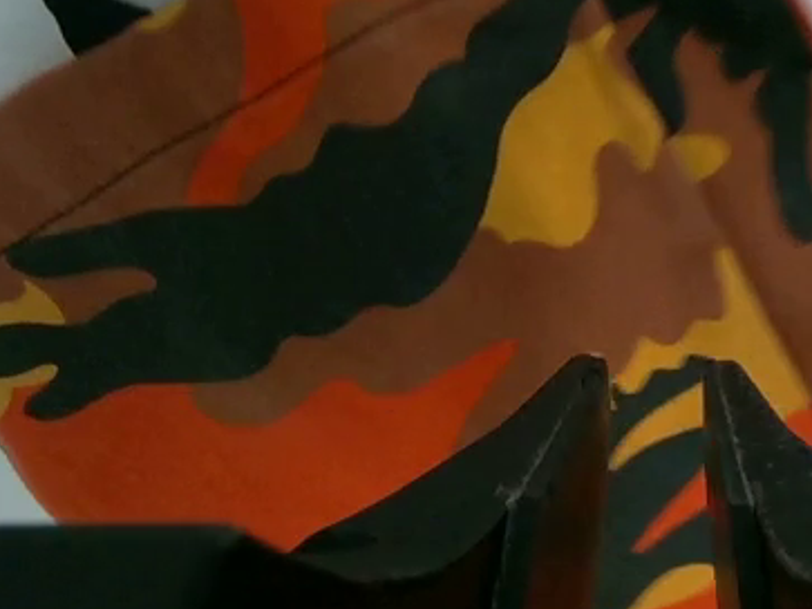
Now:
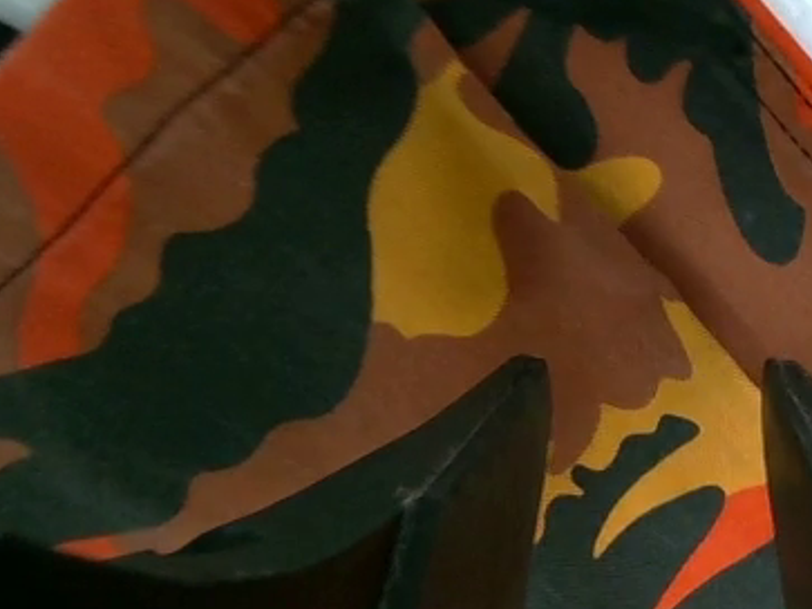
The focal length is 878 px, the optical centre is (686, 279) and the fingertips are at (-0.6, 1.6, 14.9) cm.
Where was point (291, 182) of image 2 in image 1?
[444, 100]
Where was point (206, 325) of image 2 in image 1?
[339, 205]
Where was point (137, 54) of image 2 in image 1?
out of view
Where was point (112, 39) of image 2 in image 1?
out of view
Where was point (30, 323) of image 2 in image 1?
[203, 169]
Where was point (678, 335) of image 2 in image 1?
[718, 281]
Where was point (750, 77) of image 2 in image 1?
[806, 94]
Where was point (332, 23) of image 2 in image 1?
out of view
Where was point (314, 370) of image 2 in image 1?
[415, 262]
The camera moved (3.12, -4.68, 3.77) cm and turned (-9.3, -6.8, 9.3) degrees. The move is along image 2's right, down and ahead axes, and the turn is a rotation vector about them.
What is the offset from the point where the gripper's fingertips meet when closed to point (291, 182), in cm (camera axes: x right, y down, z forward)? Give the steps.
Match in image 1: (444, 100)
Lens distortion: small
Without the rotation = (444, 100) rotated by (9.3, 6.8, -9.3) degrees = (507, -12)
Disparity in x = 507 - 291 = 216 px
Pixels from centre = 507 - 686 = -179 px
Depth = (focal length * move right - pixels from centre * move ahead) / disparity = (878 * 3.12 - (-179) * 3.77) / 216 = (2739.36 - (-674.83)) / 216 = 3414.19 / 216 = 15.8 cm
Right of the camera = (x - centre x) * depth / focal length = (291 - 686) * 15.8 / 878 = -7.1 cm
Down from the camera = (y - centre y) * depth / focal length = (182 - 279) * 15.8 / 878 = -1.7 cm
Offset = (right, down, depth) - fingertips = (-7.1, -1.7, 15.8) - (-0.6, 1.6, 14.9) = (-6.5, -3.3, 0.9) cm
If I closed now, would that point be between the fingertips? no
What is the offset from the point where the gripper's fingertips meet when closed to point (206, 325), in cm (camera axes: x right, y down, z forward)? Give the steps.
Match in image 1: (339, 205)
Lens distortion: small
Without the rotation = (339, 205) rotated by (9.3, 6.8, -9.3) degrees = (430, 113)
Disparity in x = 430 - 206 = 224 px
Pixels from centre = 430 - 686 = -256 px
Depth = (focal length * move right - pixels from centre * move ahead) / disparity = (878 * 3.12 - (-256) * 3.77) / 224 = (2739.36 - (-965.12)) / 224 = 3704.48 / 224 = 16.5 cm
Right of the camera = (x - centre x) * depth / focal length = (206 - 686) * 16.5 / 878 = -9.0 cm
Down from the camera = (y - centre y) * depth / focal length = (325 - 279) * 16.5 / 878 = 0.9 cm
Offset = (right, down, depth) - fingertips = (-9.0, 0.9, 16.5) - (-0.6, 1.6, 14.9) = (-8.4, -0.7, 1.6) cm
If I closed now, would that point be between the fingertips? no
